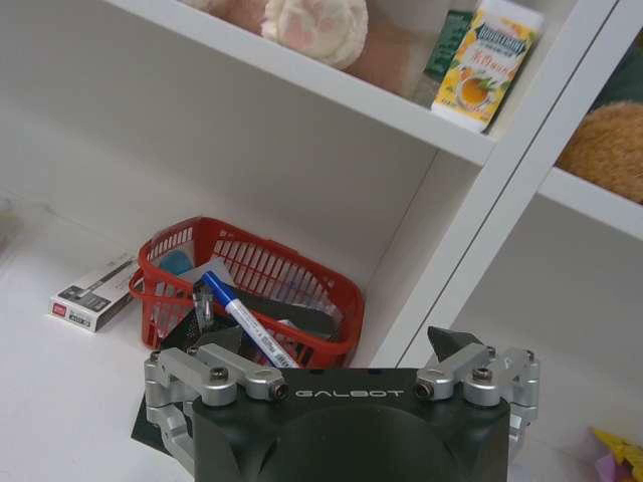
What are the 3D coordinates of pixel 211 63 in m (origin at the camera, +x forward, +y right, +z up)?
(0.493, -0.134, 0.228)

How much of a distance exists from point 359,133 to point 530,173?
272 millimetres

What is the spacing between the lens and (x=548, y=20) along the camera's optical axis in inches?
10.01

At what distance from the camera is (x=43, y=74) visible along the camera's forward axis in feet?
1.763

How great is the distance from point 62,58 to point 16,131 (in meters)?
0.140

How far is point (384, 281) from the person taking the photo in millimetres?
432

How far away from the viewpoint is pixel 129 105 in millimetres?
530

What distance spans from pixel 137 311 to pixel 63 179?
26.0 centimetres

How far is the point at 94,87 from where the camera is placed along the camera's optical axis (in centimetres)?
53.0

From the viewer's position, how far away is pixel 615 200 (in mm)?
246

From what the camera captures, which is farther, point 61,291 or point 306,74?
point 61,291

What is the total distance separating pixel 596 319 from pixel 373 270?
0.975ft

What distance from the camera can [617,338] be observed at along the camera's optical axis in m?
0.513

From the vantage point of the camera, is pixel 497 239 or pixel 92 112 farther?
pixel 92 112

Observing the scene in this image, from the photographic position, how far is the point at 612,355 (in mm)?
522

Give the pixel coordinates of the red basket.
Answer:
(172, 263)

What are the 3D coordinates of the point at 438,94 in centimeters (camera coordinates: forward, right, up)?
(27.4, 8.5, 10.5)

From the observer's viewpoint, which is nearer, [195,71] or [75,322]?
[75,322]
